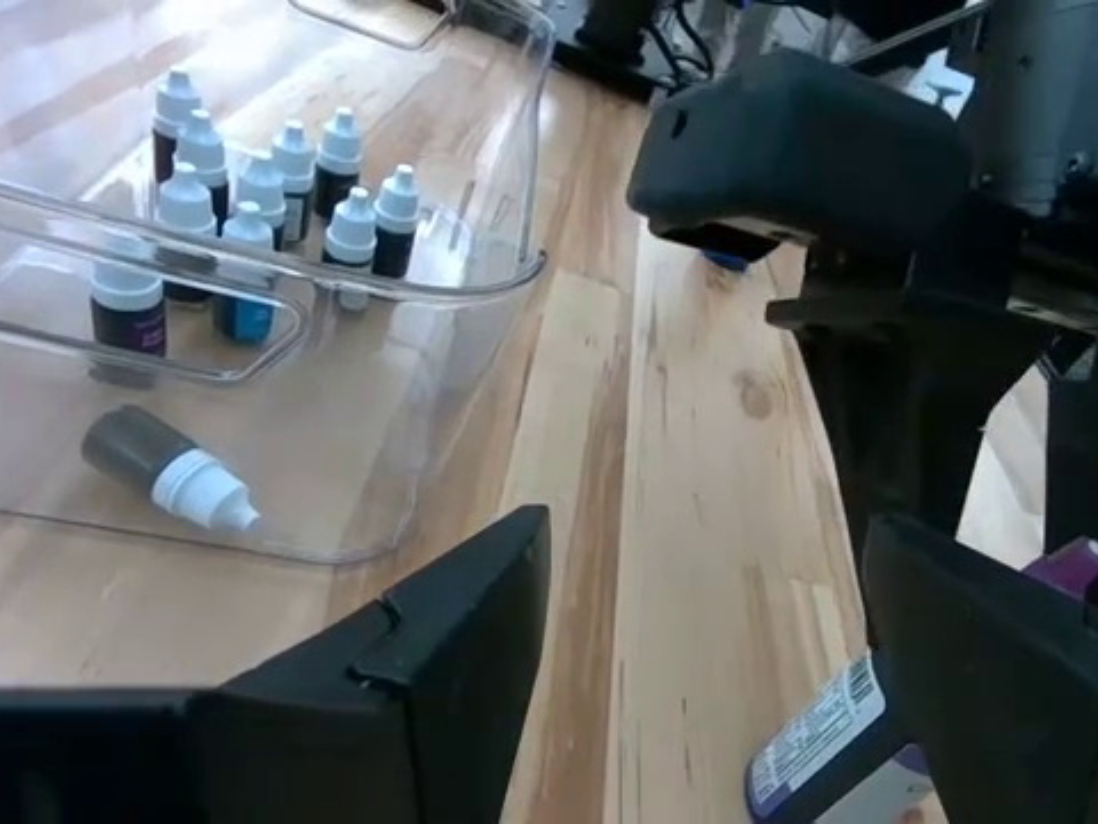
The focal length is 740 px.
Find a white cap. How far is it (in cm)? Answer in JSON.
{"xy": [200, 490], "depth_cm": 19.4}
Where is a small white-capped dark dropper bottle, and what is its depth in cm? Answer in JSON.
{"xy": [353, 225], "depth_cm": 27.4}
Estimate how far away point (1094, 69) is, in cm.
13.5
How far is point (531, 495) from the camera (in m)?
0.26
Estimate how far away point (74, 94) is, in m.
0.34
